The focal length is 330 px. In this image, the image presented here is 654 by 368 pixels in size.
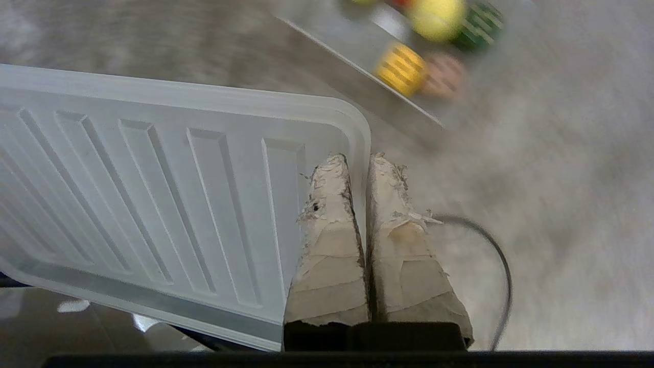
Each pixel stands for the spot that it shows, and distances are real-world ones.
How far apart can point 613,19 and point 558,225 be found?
256 millimetres

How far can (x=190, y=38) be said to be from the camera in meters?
0.434

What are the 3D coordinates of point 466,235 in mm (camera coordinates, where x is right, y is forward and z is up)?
(190, 449, -68)

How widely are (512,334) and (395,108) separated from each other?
1.207 ft

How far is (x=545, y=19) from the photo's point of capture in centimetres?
38.7

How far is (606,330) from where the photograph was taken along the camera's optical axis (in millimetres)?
459

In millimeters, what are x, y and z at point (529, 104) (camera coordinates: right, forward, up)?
(252, 407, 102)

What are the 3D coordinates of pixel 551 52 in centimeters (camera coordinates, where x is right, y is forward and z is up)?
(27.1, 39.3, 16.1)

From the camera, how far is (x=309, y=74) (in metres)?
0.428

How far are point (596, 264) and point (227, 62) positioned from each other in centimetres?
56.8

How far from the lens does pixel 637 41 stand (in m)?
0.382

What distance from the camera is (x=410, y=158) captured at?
436 mm

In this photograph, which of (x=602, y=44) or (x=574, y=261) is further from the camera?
(x=574, y=261)

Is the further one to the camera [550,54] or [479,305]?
[479,305]

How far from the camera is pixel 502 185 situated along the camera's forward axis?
0.430m

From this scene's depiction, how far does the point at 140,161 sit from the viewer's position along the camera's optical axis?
19.8 centimetres

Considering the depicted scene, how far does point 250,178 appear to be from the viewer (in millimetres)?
188

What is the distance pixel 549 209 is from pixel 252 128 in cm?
42.8

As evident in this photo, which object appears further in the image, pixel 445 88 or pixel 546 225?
pixel 546 225

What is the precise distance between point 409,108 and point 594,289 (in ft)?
1.180

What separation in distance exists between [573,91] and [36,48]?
72.3 centimetres
